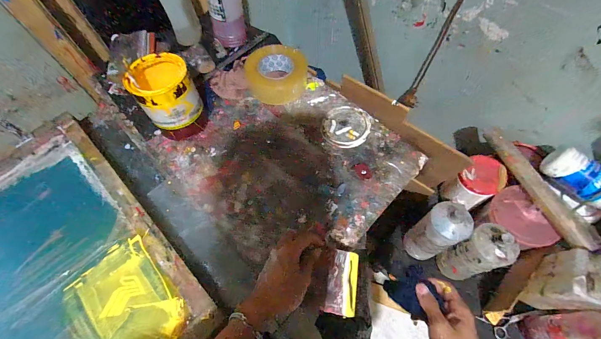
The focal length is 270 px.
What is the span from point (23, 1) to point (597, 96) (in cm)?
114.5

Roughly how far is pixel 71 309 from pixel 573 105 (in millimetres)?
1003

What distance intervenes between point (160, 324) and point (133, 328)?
1.64 inches

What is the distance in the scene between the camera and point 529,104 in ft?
2.054

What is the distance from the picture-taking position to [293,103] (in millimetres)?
612

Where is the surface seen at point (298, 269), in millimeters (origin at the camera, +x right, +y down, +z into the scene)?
(-3, 168, 450)

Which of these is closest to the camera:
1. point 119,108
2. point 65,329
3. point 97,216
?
point 65,329

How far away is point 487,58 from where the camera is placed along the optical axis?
24.55 inches

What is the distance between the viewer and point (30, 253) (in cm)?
45.2

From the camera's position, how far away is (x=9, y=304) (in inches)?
16.62

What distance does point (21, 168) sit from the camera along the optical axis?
1.736ft

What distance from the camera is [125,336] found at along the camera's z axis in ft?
1.323

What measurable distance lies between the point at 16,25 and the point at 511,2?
100.2 cm

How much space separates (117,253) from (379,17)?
2.702ft

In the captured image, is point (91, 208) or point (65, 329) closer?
point (65, 329)

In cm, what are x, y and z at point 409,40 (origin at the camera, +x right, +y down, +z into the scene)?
(29.1, -34.2, 71.5)

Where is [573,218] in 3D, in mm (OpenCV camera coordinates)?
(552, 99, 543)

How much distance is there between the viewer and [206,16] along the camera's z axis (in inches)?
25.55

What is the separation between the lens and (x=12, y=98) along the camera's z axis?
1.906 feet

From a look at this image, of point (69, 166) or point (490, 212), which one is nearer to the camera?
point (69, 166)

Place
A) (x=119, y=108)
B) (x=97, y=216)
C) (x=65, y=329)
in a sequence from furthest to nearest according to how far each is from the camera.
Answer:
(x=119, y=108) → (x=97, y=216) → (x=65, y=329)

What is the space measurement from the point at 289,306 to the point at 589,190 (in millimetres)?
644
